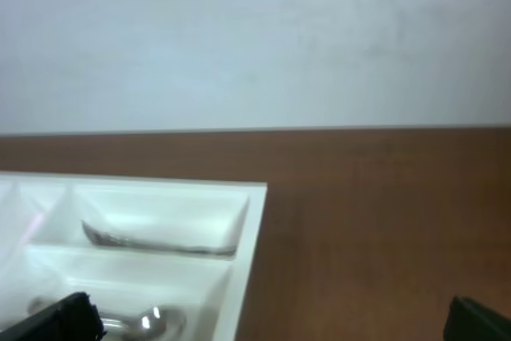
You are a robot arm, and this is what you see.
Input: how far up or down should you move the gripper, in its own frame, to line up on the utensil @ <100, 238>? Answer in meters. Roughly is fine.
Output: 0.19 down
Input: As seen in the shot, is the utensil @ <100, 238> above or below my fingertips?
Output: above
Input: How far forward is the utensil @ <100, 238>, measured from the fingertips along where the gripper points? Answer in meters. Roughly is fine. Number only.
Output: 0.32
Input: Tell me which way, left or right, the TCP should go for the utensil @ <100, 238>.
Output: left
